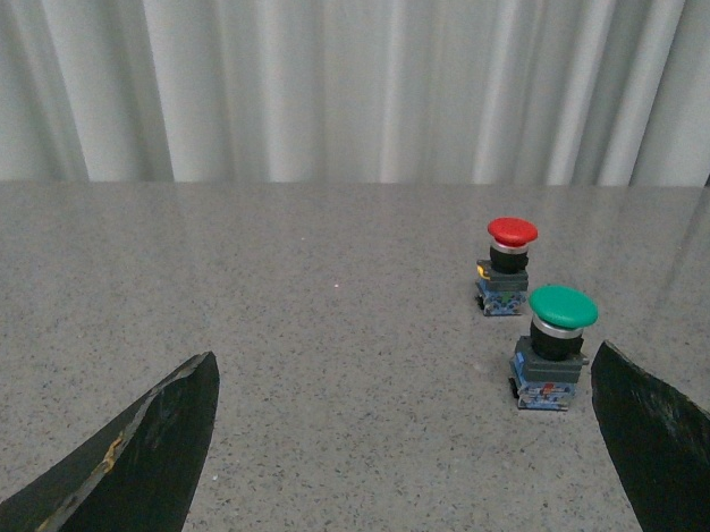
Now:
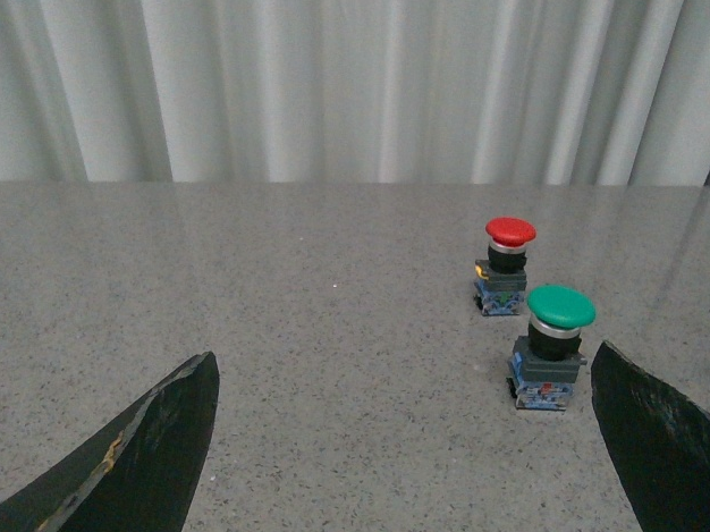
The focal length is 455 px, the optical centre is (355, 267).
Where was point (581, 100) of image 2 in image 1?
[582, 101]
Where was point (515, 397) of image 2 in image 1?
[517, 397]
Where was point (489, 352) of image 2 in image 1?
[491, 352]
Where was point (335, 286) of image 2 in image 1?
[336, 286]
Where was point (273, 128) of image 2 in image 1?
[275, 128]
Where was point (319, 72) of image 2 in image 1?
[320, 72]
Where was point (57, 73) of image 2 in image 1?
[58, 72]
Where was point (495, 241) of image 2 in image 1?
[496, 241]
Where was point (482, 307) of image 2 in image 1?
[484, 308]
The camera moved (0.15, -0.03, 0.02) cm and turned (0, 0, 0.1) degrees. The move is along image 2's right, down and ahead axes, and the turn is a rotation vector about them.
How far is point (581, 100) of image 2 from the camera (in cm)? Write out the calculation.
Same point in image 1: (582, 101)
Lens distortion: small
Corrected for the turn = (582, 101) rotated by (0, 0, -0.1) degrees = (582, 101)
Shift in x = 582 − 581 = 1 px, too small to triangulate
Depth ≈ 61.4 cm
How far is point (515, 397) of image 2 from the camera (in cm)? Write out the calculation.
Same point in image 1: (517, 397)
Lens distortion: small
Corrected for the turn = (517, 397) rotated by (0, 0, -0.1) degrees = (517, 397)
Shift in x = 517 − 515 = 2 px, too small to triangulate
Depth ≈ 29.8 cm
